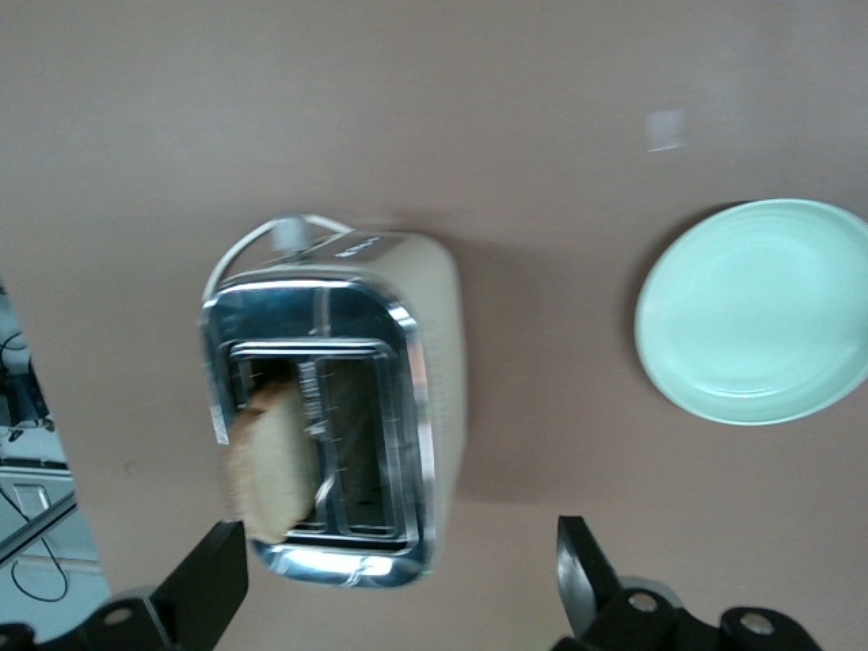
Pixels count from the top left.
Identify which of the mint-green plate seen at (752, 311) and the toaster is closer to the gripper's fingertips. the toaster
Which way along the image's horizontal axis does the mint-green plate seen at (752, 311) need to go to meet the bread slice? Reply with left or right. left
The mint-green plate seen at (752, 311) stays where it is. Does the bread slice need to move up or down in the image to get there? up
